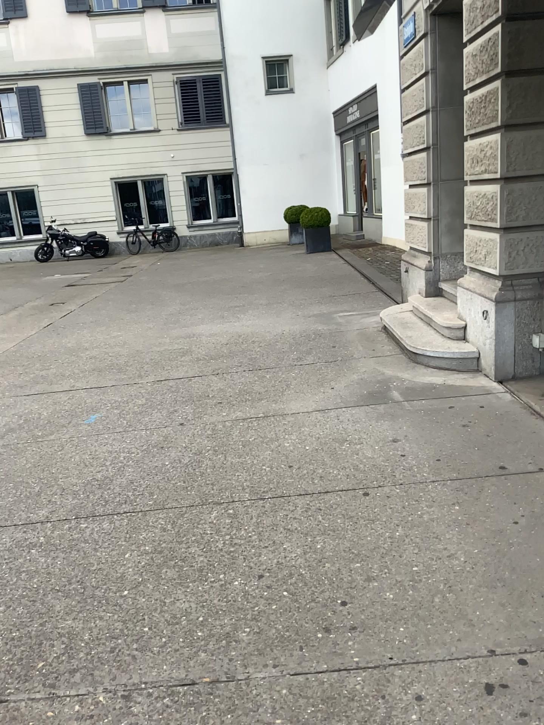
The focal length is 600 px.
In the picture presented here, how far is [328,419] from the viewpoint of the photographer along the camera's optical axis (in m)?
3.89

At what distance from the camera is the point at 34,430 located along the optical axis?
4.26 m

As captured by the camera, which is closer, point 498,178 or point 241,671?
point 241,671

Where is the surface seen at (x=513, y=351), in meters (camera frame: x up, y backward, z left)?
(0.02, -4.23, -1.70)

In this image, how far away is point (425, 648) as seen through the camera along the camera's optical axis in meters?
1.91

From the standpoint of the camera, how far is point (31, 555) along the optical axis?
105 inches

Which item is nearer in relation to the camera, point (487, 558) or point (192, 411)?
point (487, 558)

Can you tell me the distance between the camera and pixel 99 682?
192cm

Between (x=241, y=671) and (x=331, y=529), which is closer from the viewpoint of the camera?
(x=241, y=671)

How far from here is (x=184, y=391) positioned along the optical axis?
4770 mm

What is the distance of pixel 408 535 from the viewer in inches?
99.5

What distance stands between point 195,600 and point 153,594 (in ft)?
0.59

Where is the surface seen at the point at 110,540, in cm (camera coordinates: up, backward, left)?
(-84, -273, 73)

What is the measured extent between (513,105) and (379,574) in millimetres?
3087

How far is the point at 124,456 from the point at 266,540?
55.2 inches

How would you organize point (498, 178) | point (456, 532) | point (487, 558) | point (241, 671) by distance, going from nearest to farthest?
point (241, 671) < point (487, 558) < point (456, 532) < point (498, 178)

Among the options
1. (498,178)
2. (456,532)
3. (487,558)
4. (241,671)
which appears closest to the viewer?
(241,671)

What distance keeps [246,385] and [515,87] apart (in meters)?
2.76

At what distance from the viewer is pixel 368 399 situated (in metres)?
4.17

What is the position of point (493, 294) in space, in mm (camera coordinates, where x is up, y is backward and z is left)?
(411, -4121, -1522)

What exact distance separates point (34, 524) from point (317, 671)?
5.58 ft

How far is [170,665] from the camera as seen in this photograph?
1.97m

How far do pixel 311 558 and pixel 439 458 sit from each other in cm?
108
